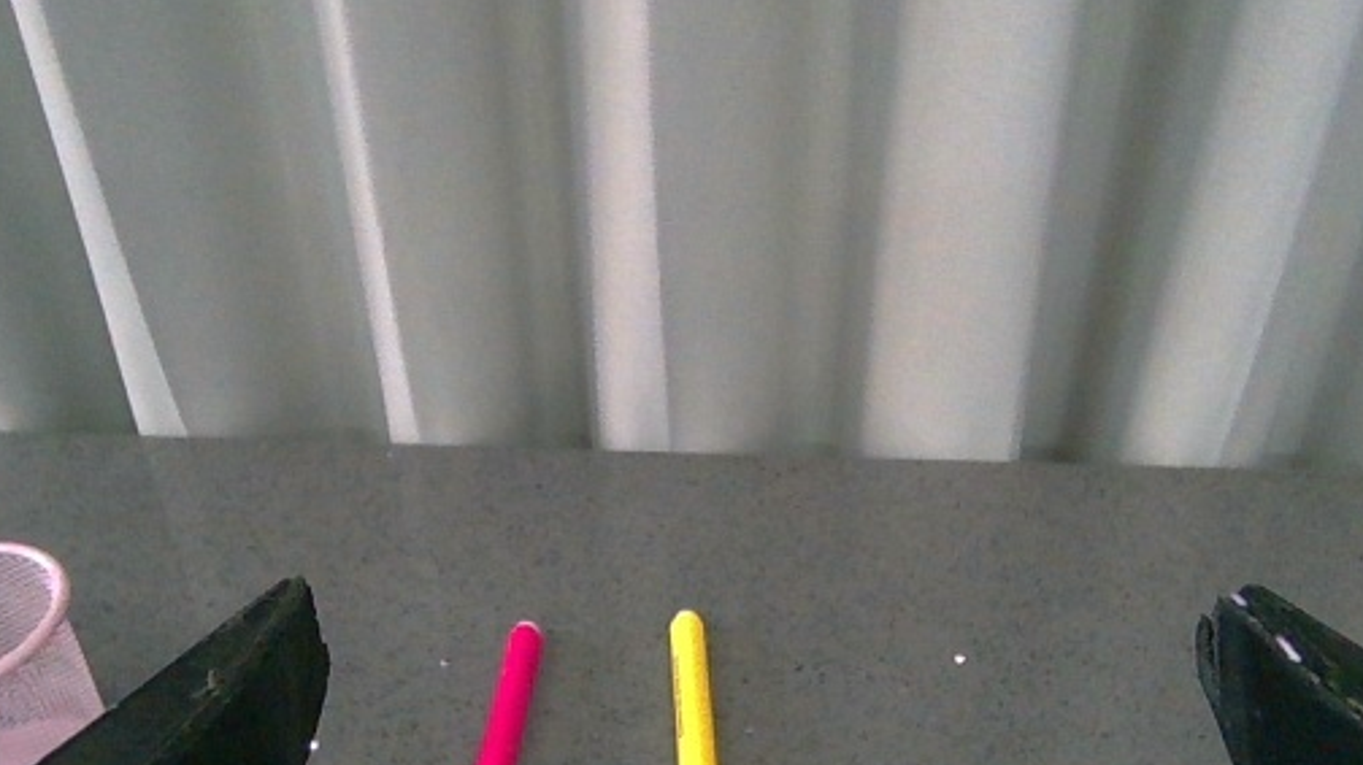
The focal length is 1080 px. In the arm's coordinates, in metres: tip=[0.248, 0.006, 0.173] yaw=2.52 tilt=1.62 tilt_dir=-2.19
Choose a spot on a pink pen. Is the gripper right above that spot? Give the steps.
Pink pen: at (493, 752)
Where the gripper would land: below the picture
Offset right in the picture ~ -0.084 m
Offset up in the picture ~ 0.242 m
Picture right, in the arm's axes = (cos(yaw), sin(yaw)) = (cos(2.52), sin(2.52)) = (-0.813, 0.582)
Picture up, in the arm's axes = (-sin(yaw), cos(yaw)) = (-0.582, -0.813)
Move = offset right * picture right + offset up * picture up = -0.084 * (-0.813, 0.582) + 0.242 * (-0.582, -0.813) = (-0.073, -0.246) m
Goal = tip + move = (0.248, 0.006) + (-0.073, -0.246) = (0.175, -0.240) m
Distance to move = sqrt((-0.073)**2 + (-0.246)**2) = 0.257 m
Lined up (within 0.02 m)? 0.257 >= 0.02, so no
